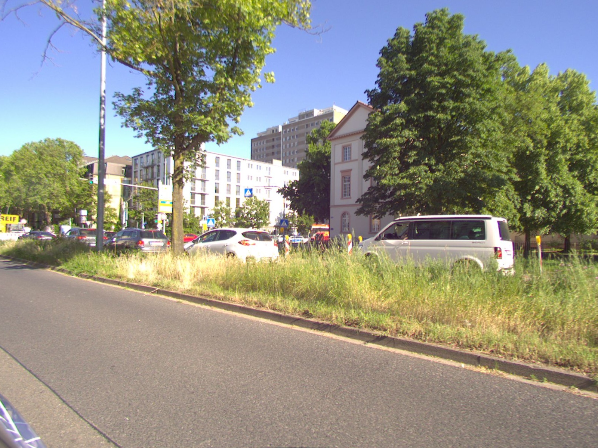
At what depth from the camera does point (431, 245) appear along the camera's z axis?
11.0m

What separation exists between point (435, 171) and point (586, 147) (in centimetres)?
1822

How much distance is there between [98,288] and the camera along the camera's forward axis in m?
9.92

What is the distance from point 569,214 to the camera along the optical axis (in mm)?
33590

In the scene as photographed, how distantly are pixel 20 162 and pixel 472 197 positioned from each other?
86.2 metres

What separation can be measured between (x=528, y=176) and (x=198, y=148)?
34.2 meters

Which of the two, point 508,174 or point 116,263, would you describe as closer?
point 116,263

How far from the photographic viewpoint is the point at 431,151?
2532 centimetres

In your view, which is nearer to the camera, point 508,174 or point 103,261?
point 103,261

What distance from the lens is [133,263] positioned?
1106cm

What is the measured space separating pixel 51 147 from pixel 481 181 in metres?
84.3

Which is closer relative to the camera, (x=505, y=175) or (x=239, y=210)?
(x=505, y=175)

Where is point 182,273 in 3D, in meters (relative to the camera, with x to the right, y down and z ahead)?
(-2.81, 1.16, 8.96)

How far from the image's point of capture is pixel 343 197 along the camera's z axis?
42638mm

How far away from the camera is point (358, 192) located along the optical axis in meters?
40.6

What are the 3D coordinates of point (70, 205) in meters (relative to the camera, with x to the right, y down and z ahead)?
(-47.09, -3.75, 76.51)

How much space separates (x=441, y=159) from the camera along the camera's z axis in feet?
78.5

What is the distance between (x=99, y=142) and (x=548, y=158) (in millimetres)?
37415

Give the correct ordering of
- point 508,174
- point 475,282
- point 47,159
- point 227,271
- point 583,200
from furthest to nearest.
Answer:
point 47,159 > point 583,200 > point 508,174 > point 227,271 > point 475,282

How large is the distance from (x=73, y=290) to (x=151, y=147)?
4.14m

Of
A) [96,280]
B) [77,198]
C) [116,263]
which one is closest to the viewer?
[96,280]

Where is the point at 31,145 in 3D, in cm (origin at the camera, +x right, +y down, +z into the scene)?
(-5666, -1618, 7875)

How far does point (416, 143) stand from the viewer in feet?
78.3
